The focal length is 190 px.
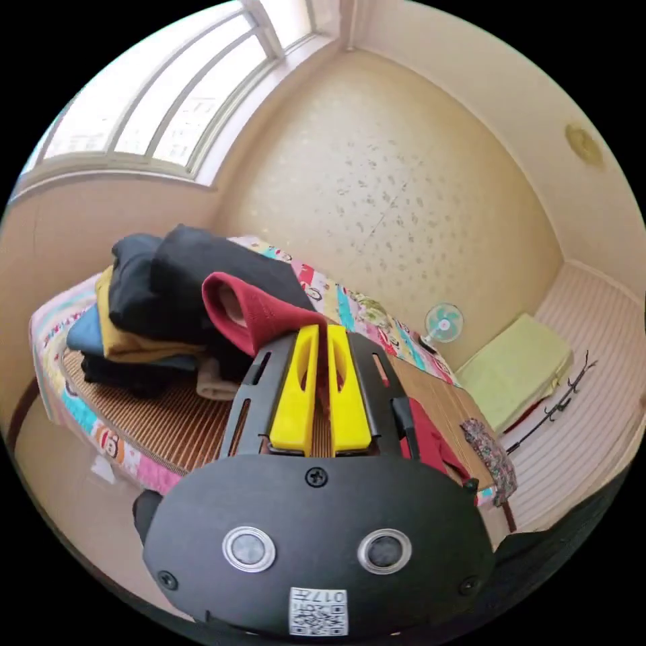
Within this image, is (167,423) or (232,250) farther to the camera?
(232,250)

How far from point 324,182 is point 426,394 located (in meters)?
1.828

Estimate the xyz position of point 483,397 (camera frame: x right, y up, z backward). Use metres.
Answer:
(1.978, -0.845, -1.792)

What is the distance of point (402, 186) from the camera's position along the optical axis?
4.446 ft

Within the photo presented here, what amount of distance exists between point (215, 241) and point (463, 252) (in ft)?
7.136

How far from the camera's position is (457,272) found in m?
1.676

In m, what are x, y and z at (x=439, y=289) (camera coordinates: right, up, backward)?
(1.207, 0.424, -1.779)

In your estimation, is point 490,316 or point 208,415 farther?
point 490,316

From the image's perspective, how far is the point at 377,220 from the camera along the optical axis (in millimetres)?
1523

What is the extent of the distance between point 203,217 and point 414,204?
1.944 meters

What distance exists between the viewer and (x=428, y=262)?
1.661m

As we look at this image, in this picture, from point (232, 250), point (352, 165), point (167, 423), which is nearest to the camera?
point (167, 423)

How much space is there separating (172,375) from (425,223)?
6.778 feet

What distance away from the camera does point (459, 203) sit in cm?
135.6

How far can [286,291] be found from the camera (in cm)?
40.0

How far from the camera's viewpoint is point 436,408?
0.892 meters

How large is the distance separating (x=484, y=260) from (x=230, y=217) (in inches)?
106.11

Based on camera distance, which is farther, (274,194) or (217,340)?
(274,194)

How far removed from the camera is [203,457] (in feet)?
0.884

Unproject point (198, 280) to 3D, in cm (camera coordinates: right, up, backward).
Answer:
(-18.9, 7.3, -24.1)

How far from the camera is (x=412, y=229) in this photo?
5.039 ft

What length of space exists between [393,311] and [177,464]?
1.997m

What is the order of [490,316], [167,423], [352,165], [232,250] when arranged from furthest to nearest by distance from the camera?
[490,316] > [352,165] > [232,250] > [167,423]
